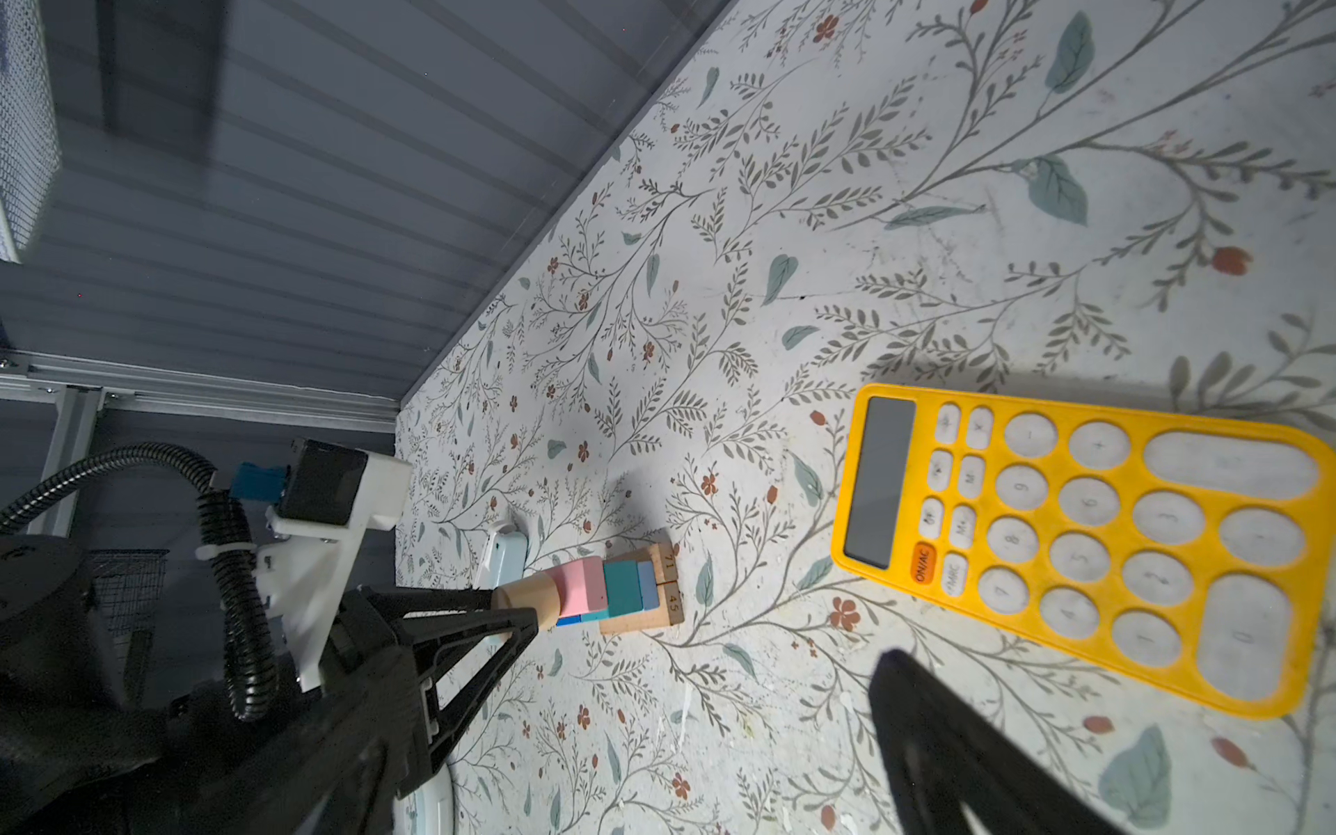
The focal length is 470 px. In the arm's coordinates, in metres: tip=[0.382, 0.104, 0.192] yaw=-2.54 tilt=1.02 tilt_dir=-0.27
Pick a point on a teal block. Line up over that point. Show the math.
Teal block: pixel (619, 572)
Spot straight below the gripper: (912, 595)
Error right in the image ≈ -0.160 m
Error up in the image ≈ 0.003 m
Image right, in the arm's axes = (cos(yaw), sin(yaw)) = (cos(-2.54), sin(-2.54)) = (-0.824, -0.566)
Image up, in the arm's axes = (-sin(yaw), cos(yaw)) = (0.566, -0.824)
Move = error right × image right + error up × image up = -0.160 × (-0.824, -0.566) + 0.003 × (0.566, -0.824) = (0.134, 0.088) m
New position = tip + move = (0.382, 0.104) + (0.134, 0.088) = (0.516, 0.192) m
Length of the move = √(0.134² + 0.088²) = 0.160 m
Lined up before the move (within 0.02 m)? 0.160 ≥ 0.02, so no
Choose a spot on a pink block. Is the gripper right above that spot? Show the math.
Pink block: pixel (577, 578)
Spot straight below the gripper: (912, 595)
Error right in the image ≈ -0.166 m
Error up in the image ≈ 0.001 m
Image right, in the arm's axes = (cos(yaw), sin(yaw)) = (cos(-2.54), sin(-2.54)) = (-0.824, -0.566)
Image up, in the arm's axes = (-sin(yaw), cos(yaw)) = (0.566, -0.824)
Move = error right × image right + error up × image up = -0.166 × (-0.824, -0.566) + 0.001 × (0.566, -0.824) = (0.137, 0.093) m
New position = tip + move = (0.382, 0.104) + (0.137, 0.093) = (0.519, 0.197) m
Length of the move = √(0.137² + 0.093²) = 0.166 m
Lined up (within 0.02 m)? 0.166 ≥ 0.02, so no
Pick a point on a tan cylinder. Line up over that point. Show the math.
Tan cylinder: pixel (531, 593)
Spot straight below the gripper: (912, 595)
Error right in the image ≈ -0.182 m
Error up in the image ≈ -0.006 m
Image right, in the arm's axes = (cos(yaw), sin(yaw)) = (cos(-2.54), sin(-2.54)) = (-0.824, -0.566)
Image up, in the arm's axes = (-sin(yaw), cos(yaw)) = (0.566, -0.824)
Move = error right × image right + error up × image up = -0.182 × (-0.824, -0.566) + (-0.006) × (0.566, -0.824) = (0.147, 0.108) m
New position = tip + move = (0.382, 0.104) + (0.147, 0.108) = (0.529, 0.212) m
Length of the move = √(0.147² + 0.108²) = 0.182 m
Lined up before the move (within 0.02 m)? 0.182 ≥ 0.02, so no
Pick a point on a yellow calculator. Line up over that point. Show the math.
Yellow calculator: pixel (1129, 534)
Spot straight below the gripper: (912, 595)
Error right in the image ≈ 0.072 m
Error up in the image ≈ 0.024 m
Image right, in the arm's axes = (cos(yaw), sin(yaw)) = (cos(-2.54), sin(-2.54)) = (-0.824, -0.566)
Image up, in the arm's axes = (-sin(yaw), cos(yaw)) = (0.566, -0.824)
Move = error right × image right + error up × image up = 0.072 × (-0.824, -0.566) + 0.024 × (0.566, -0.824) = (-0.046, -0.061) m
New position = tip + move = (0.382, 0.104) + (-0.046, -0.061) = (0.336, 0.043) m
Length of the move = √((-0.046)² + (-0.061)²) = 0.076 m
Lined up before the move (within 0.02 m)? 0.076 ≥ 0.02, so no
